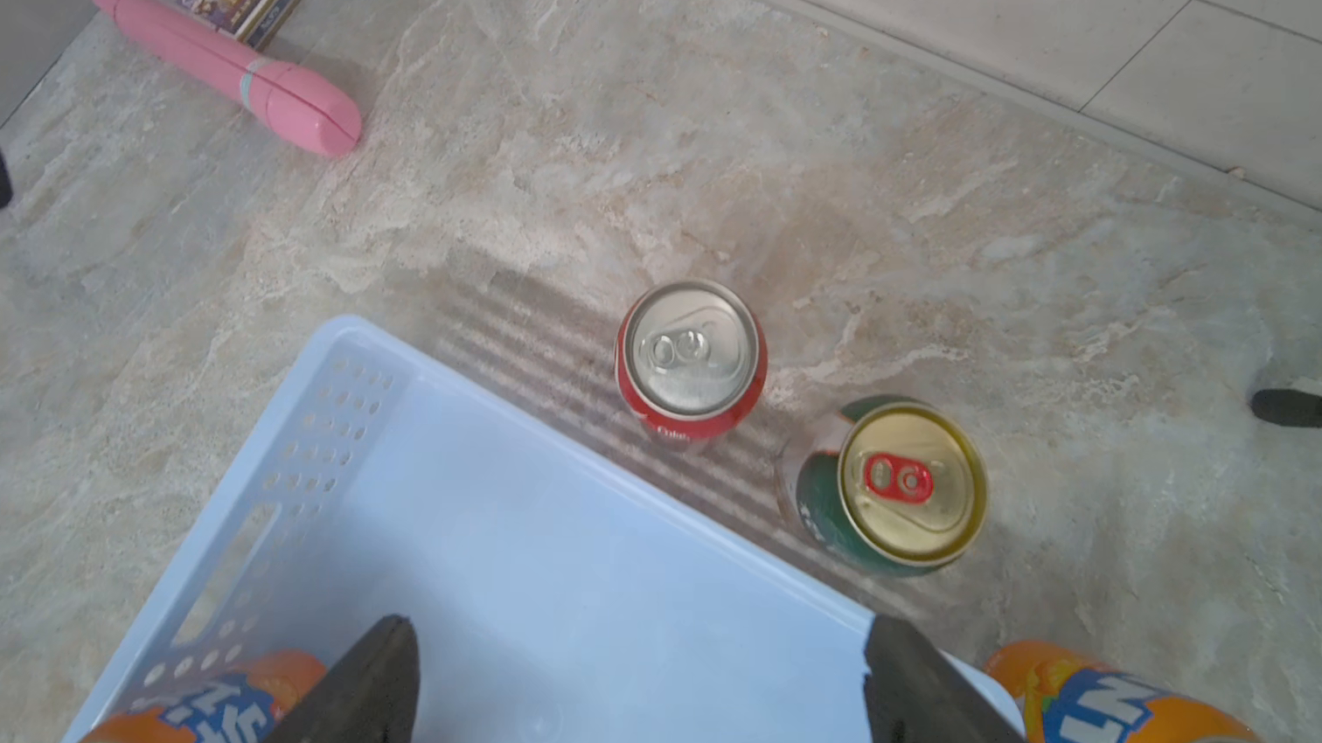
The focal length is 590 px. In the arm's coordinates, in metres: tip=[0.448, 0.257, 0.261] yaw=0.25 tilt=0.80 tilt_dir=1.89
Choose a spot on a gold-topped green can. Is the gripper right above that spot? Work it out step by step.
Gold-topped green can: at (888, 489)
Spot straight below the gripper: (674, 564)
Gap right in the picture: about 0.082 m
Gap up in the picture: about 0.031 m
Picture right, in the arm's axes = (cos(yaw), sin(yaw)) = (cos(0.25), sin(0.25)) = (0.969, 0.247)
Picture up, in the arm's axes = (-sin(yaw), cos(yaw)) = (-0.247, 0.969)
Move = gap right * picture right + gap up * picture up = 0.082 * (0.969, 0.247) + 0.031 * (-0.247, 0.969) = (0.072, 0.050) m
Target = tip + move = (0.448, 0.257) + (0.072, 0.050) = (0.520, 0.307) m
Distance to move = sqrt(0.072^2 + 0.050^2) = 0.088 m
Lined up (within 0.02 m)? 0.088 >= 0.02, so no
